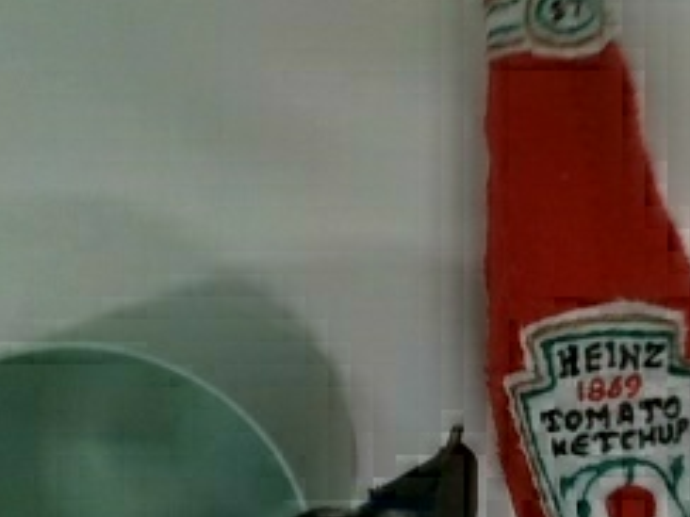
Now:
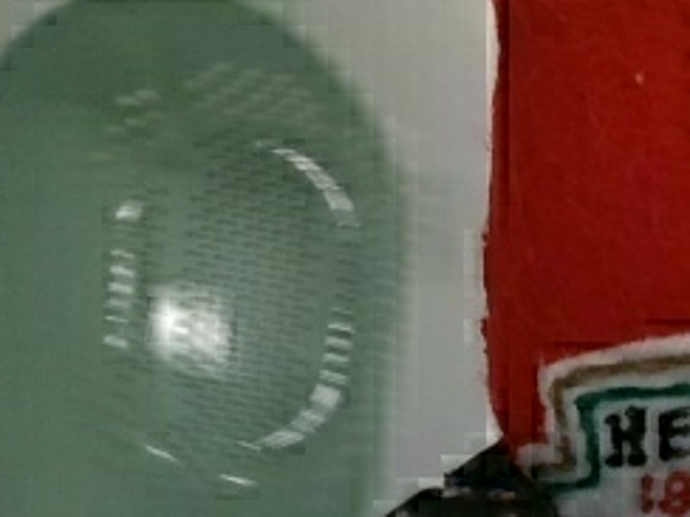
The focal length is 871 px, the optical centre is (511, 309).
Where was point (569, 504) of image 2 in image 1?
moved
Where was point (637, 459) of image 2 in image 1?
moved
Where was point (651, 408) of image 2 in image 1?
moved
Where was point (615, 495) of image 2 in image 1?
moved
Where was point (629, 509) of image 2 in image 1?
moved
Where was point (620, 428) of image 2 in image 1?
moved
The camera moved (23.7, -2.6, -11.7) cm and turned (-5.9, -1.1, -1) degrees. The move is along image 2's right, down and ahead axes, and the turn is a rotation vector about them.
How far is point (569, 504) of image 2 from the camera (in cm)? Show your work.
Match in image 1: it moved, so can't triangulate
Estimated depth ≈ 12.7 cm
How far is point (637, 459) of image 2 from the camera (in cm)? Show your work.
Match in image 1: it moved, so can't triangulate
Estimated depth ≈ 12.7 cm
